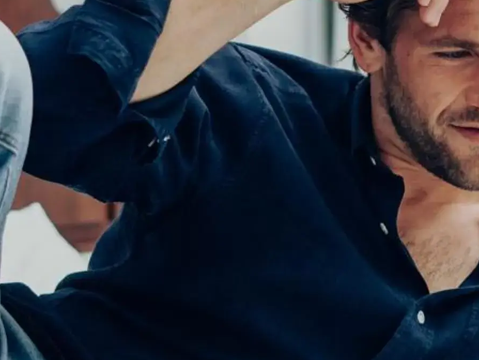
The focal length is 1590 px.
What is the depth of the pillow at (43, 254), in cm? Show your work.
Opposite edges: (38, 202), (38, 295)
Actual size ≈ 12.6 cm
Size in pixels = 295 - 202 = 93 px
Depth = focal length * actual size / size in pixels = 1590 * 12.6 / 93 = 215.4 cm
